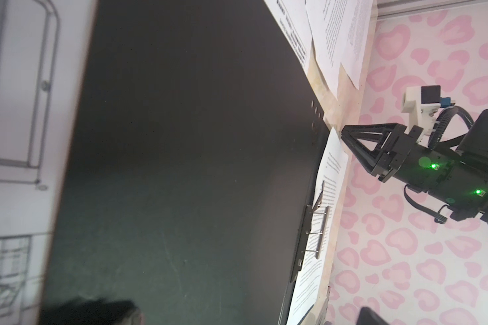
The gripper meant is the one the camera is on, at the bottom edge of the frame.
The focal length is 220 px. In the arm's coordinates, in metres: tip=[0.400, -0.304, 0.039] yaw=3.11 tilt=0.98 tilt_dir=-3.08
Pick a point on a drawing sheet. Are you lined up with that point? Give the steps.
Drawing sheet: at (12, 41)
Spot straight below the gripper: (182, 282)
Gap right in the image ≈ -0.036 m
Gap up in the image ≈ 0.094 m
Image right, in the arm's axes = (cos(yaw), sin(yaw)) = (cos(3.11), sin(3.11)) = (-1.000, 0.032)
Image up, in the arm's axes = (-sin(yaw), cos(yaw)) = (-0.032, -1.000)
Move = gap right × image right + gap up × image up = -0.036 × (-1.000, 0.032) + 0.094 × (-0.032, -1.000) = (0.033, -0.095) m
New position = tip + move = (0.400, -0.304) + (0.033, -0.095) = (0.433, -0.399) m
Length of the move = √(0.033² + (-0.095)²) = 0.101 m
Lined up (within 0.02 m)? 0.101 ≥ 0.02, so no
